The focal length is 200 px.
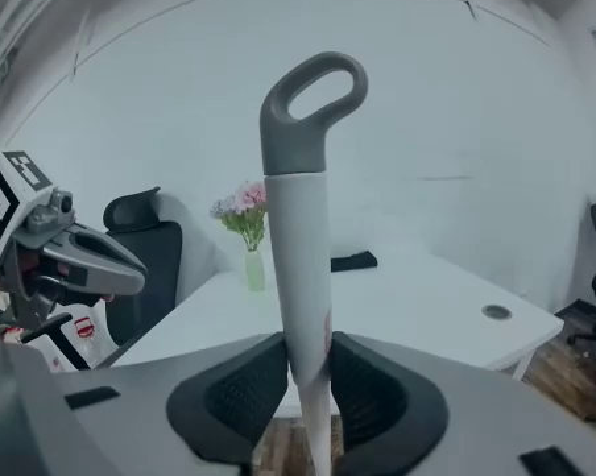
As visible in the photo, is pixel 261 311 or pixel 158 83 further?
pixel 158 83

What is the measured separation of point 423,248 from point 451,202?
0.226 metres

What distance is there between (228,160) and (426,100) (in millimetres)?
808

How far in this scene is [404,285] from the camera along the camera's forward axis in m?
0.496

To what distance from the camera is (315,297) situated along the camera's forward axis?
88 mm

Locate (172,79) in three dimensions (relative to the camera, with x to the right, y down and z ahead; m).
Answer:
(-0.537, -0.657, 0.635)

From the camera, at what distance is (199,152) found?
69.7cm

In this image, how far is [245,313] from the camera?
1.535 feet

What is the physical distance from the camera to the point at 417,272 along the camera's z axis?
560 mm

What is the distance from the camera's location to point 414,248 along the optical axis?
28.57 inches

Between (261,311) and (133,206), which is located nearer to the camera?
(261,311)

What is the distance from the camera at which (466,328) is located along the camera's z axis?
280 millimetres

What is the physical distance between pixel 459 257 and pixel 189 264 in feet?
3.834

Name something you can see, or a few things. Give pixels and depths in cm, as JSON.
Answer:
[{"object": "grey loop grip", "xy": [313, 106], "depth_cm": 65.0}, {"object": "white handle", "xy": [301, 261], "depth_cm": 8.3}]

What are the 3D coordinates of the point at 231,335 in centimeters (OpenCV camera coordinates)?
(-14.0, 20.1, 38.1)

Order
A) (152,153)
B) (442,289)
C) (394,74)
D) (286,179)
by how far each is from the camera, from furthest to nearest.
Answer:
(152,153), (394,74), (442,289), (286,179)

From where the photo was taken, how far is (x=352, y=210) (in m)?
0.718

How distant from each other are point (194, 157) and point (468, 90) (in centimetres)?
118.8
